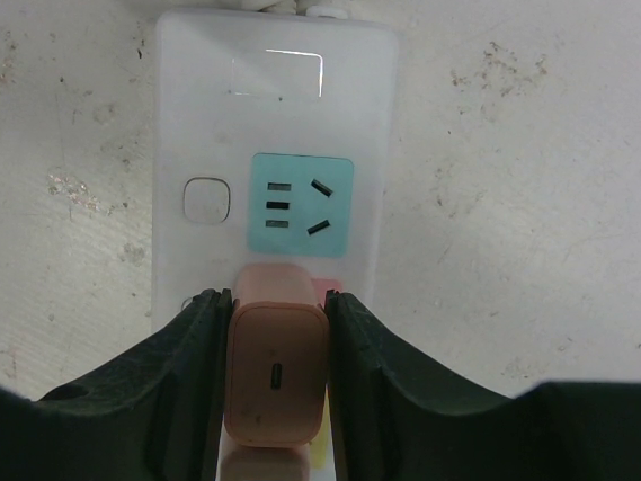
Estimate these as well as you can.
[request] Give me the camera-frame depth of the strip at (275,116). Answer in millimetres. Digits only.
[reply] 158
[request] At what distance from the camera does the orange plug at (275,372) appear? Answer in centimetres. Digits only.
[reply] 13.0
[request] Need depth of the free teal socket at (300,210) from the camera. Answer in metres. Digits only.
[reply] 0.166
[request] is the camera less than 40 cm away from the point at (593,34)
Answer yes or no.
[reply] Yes
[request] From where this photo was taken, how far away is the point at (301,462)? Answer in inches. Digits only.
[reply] 5.4
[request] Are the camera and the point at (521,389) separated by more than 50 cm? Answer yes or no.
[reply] No
